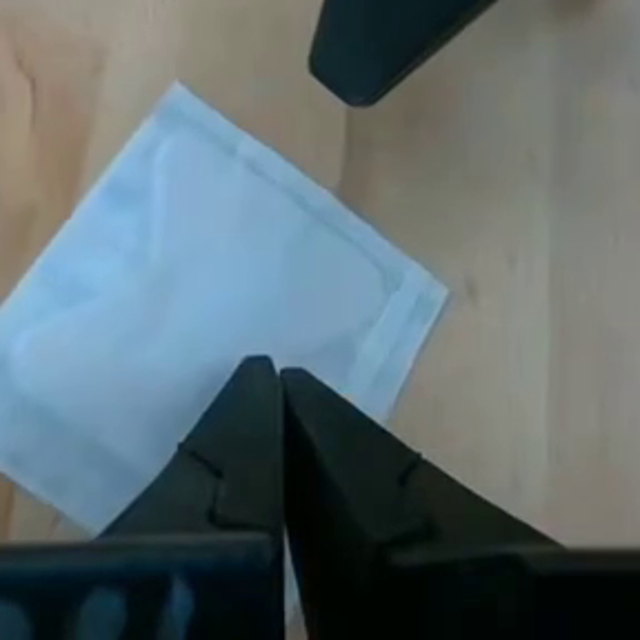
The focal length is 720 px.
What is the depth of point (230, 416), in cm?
8.6
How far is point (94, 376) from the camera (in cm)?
10.3
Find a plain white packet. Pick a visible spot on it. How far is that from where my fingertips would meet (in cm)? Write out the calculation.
Where the fingertips would meet: pixel (286, 397), depth ~ 11.0 cm
Plain white packet: pixel (210, 265), depth ~ 11.4 cm
Forward = object depth - fingertip depth = 11.4 - 11.0 = 0.4 cm
Right of the fingertips ~ -1.2 cm
Down from the fingertips ~ -2.0 cm
Total distance = sqrt(forward**2 + right**2 + down**2) = sqrt(0.4**2 + (-1.2)**2 + (-2.0)**2) = 2.4 cm
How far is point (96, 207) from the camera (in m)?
0.110
